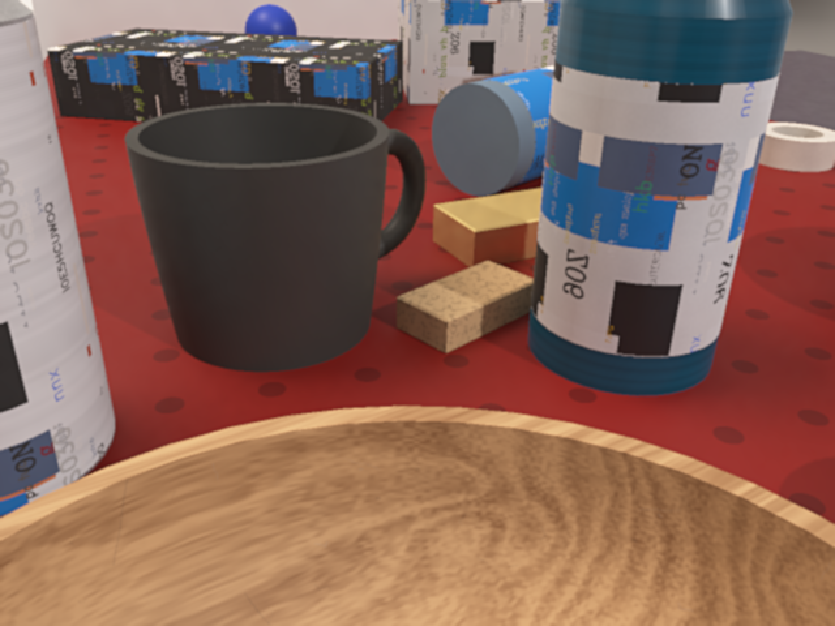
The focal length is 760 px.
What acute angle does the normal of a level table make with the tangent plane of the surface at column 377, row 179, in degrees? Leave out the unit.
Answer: 5
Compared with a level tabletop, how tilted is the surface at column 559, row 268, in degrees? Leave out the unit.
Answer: 90
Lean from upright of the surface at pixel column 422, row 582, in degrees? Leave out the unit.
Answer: 39
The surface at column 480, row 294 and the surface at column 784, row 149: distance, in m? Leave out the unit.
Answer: 0.306
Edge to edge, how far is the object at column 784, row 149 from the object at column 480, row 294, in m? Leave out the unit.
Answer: 0.279
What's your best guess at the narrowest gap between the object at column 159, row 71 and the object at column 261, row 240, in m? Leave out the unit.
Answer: 0.229
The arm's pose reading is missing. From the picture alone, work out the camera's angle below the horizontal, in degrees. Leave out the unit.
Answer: 27
